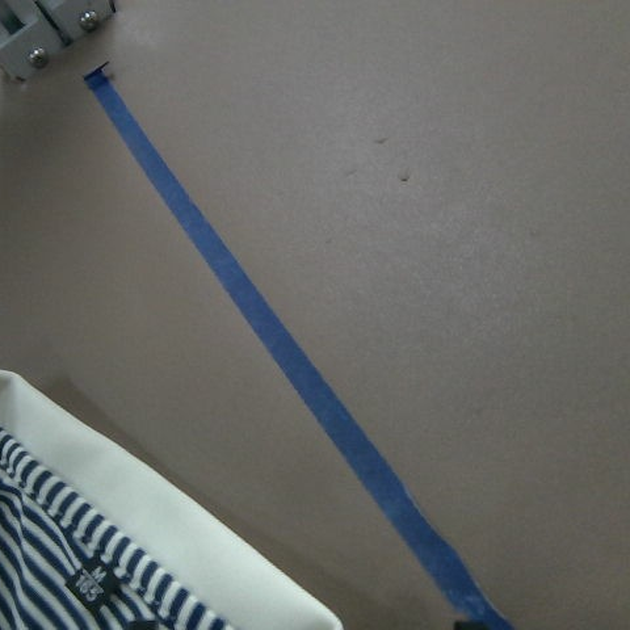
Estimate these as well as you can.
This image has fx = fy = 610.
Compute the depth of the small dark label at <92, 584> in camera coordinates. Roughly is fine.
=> ~8 inches.
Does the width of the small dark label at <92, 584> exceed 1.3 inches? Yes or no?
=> No.
